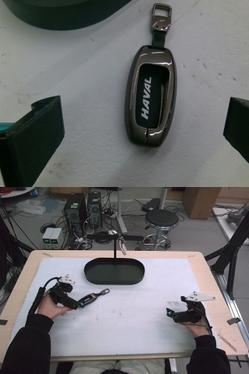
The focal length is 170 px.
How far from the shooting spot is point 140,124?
0.13 meters

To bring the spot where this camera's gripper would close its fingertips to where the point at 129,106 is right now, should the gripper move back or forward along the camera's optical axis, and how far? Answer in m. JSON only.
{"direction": "forward", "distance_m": 0.022}

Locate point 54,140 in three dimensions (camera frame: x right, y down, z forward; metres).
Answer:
(-0.034, 0.023, 0.084)

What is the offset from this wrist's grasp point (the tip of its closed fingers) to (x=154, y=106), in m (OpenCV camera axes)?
(0.013, 0.003, 0.025)

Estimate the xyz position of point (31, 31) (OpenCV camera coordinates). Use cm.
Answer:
(-9.8, -6.5, 17.9)

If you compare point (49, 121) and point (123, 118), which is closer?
point (49, 121)

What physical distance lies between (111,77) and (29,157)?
0.11 meters

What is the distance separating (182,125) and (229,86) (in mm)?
62

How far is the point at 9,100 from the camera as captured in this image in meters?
0.15

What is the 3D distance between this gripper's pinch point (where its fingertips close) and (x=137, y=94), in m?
0.03

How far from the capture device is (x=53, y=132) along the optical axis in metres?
0.08

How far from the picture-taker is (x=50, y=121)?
0.262 ft

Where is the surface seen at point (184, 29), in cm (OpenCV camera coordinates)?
(6.6, -6.9, 18.3)

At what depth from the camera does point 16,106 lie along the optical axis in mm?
149

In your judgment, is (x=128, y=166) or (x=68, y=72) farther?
(x=68, y=72)

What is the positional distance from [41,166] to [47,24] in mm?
148

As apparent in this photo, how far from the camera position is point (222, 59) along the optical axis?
0.17m

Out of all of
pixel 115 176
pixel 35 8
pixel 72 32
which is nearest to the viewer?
pixel 115 176

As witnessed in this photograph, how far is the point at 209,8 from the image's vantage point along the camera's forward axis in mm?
196

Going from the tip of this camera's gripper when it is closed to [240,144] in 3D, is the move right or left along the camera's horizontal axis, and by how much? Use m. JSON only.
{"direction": "right", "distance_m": 0.047}

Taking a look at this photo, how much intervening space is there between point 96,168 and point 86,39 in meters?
0.12

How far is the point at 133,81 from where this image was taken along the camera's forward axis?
0.464 ft

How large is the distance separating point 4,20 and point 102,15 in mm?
107

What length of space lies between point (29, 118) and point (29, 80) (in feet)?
0.35

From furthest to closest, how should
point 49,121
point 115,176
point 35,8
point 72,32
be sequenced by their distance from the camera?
point 72,32
point 35,8
point 115,176
point 49,121

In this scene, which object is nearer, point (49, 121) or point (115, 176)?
point (49, 121)

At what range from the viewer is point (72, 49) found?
17.1 centimetres
